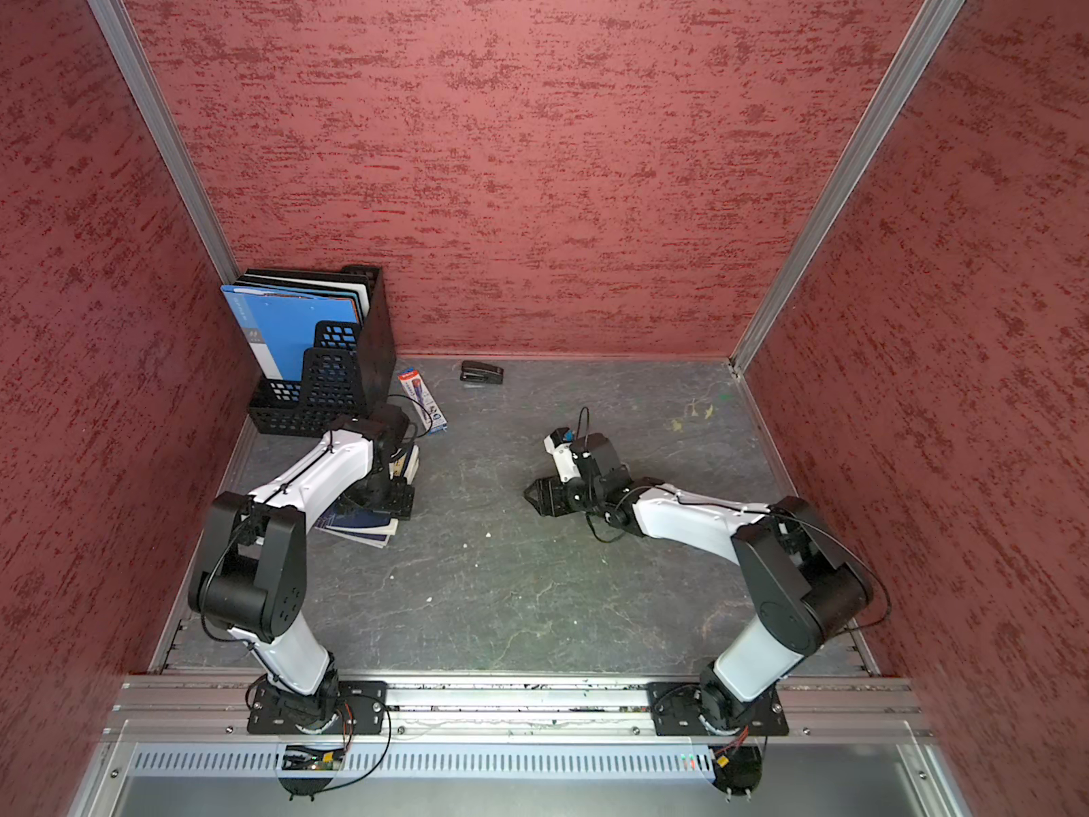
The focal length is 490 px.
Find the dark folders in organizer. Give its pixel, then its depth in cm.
(290, 280), 92.6 cm
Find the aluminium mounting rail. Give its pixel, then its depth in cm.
(467, 711), 76.8 cm
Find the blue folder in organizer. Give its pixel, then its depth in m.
(280, 327), 0.940 m
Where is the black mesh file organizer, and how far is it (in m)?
(351, 365), 0.882 m
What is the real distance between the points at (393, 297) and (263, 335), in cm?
29.6
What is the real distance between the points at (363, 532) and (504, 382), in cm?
49.5
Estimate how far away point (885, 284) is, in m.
0.827
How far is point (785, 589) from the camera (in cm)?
46.7
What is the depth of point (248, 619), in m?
0.467
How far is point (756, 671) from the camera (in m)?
0.588
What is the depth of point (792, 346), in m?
1.075
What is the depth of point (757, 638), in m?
0.560
